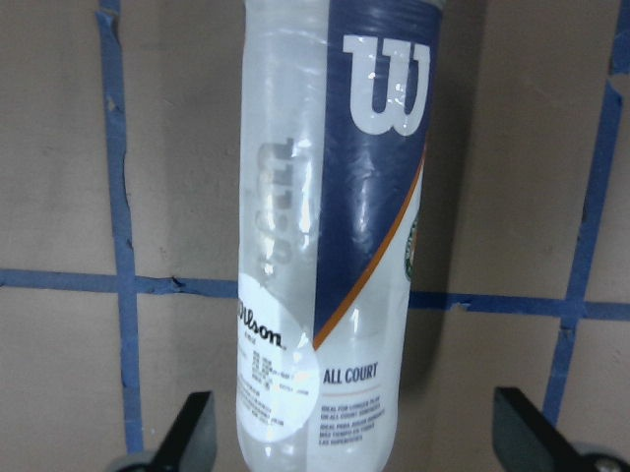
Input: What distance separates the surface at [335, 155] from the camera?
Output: That's 0.154 m.
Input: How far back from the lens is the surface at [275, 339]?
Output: Estimated at 0.174 m.
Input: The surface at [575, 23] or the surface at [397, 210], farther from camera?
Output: The surface at [575, 23] is farther.
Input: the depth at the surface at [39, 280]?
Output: About 0.244 m from the camera.
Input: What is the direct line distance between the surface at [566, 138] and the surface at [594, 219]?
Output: Looks like 0.045 m.
